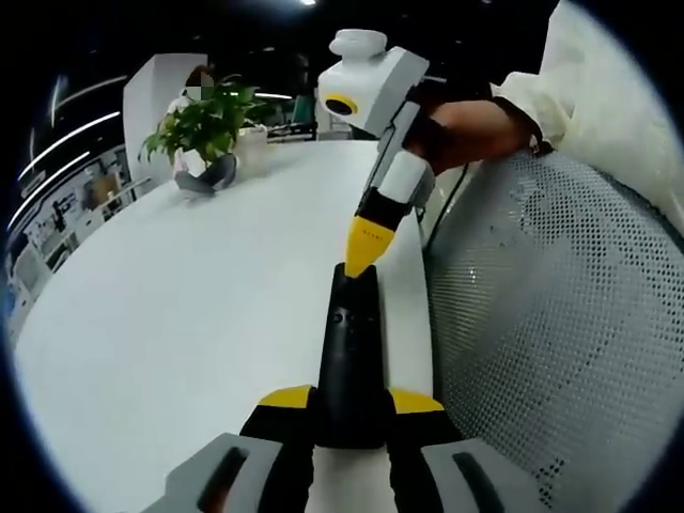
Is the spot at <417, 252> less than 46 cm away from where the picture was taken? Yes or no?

Yes

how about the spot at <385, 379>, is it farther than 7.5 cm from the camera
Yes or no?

Yes

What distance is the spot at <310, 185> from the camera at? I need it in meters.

0.438 m

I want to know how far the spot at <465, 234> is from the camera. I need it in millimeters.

185 mm

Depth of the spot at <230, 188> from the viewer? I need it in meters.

0.464 m

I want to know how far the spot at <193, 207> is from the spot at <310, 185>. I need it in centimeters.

26.4 cm

